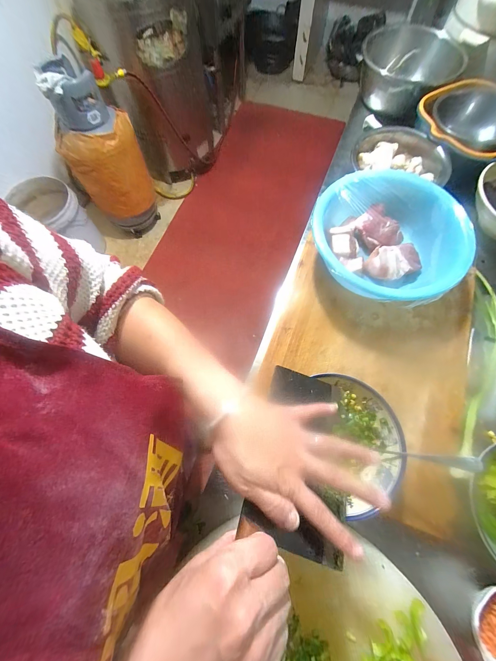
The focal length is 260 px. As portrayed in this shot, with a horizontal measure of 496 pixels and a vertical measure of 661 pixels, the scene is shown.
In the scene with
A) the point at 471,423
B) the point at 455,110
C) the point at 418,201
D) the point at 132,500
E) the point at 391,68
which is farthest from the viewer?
the point at 391,68

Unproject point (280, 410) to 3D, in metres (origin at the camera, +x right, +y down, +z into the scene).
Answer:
(0.036, 0.089, 0.284)

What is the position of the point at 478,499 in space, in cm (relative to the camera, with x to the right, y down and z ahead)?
(34.5, 25.3, 38.2)

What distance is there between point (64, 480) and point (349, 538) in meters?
0.229

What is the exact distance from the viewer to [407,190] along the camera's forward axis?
0.523 m

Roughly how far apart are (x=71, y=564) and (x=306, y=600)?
352mm

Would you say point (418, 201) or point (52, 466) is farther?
point (418, 201)

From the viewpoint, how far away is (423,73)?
2.390ft

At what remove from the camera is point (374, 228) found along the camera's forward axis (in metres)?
0.542

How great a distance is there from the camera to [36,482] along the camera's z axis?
0.396 ft

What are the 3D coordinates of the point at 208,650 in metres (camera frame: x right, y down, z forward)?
(-0.024, 0.192, 0.153)

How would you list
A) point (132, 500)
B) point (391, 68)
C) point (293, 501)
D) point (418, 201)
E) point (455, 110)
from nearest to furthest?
point (132, 500)
point (293, 501)
point (418, 201)
point (455, 110)
point (391, 68)

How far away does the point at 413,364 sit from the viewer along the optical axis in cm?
46.3

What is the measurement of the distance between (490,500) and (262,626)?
1.327 feet

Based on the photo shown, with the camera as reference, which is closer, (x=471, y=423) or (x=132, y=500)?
(x=132, y=500)

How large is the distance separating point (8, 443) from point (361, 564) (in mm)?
430

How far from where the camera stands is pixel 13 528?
11.4cm

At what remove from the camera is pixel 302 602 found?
0.330 metres

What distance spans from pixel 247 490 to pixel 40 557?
15.0cm

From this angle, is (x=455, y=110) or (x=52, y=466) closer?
(x=52, y=466)

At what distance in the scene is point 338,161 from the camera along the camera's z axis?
2.362ft

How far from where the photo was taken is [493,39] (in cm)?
64.7

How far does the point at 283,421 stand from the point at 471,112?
89.2 cm
